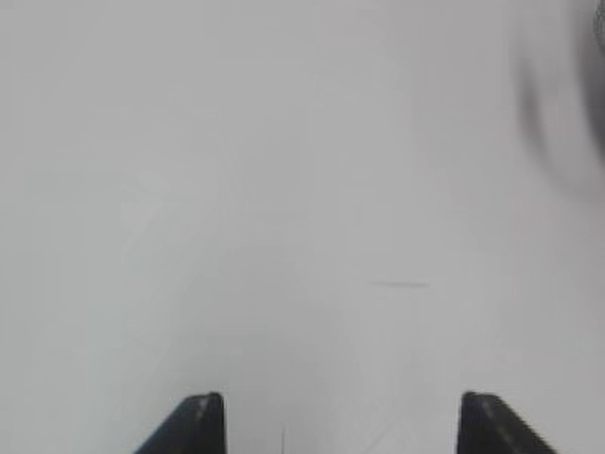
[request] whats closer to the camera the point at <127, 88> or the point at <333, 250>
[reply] point at <333, 250>
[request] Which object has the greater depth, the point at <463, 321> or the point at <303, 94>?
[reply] point at <303, 94>
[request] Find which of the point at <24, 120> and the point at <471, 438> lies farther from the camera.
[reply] point at <24, 120>
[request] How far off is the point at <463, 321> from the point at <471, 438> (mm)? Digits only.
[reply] 317
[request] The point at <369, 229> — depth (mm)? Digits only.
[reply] 450
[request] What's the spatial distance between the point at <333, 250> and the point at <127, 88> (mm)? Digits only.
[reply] 200
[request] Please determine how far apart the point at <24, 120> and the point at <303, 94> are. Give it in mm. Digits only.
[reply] 190
